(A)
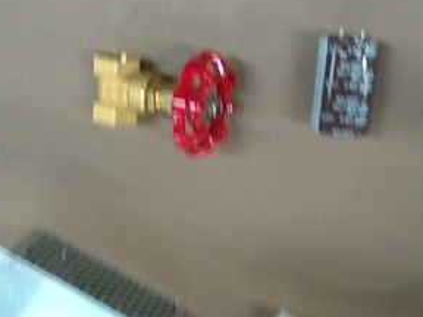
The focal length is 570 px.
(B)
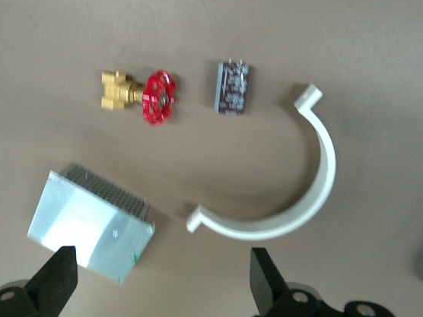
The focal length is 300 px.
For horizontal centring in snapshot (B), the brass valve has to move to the right.
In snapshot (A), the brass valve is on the left.
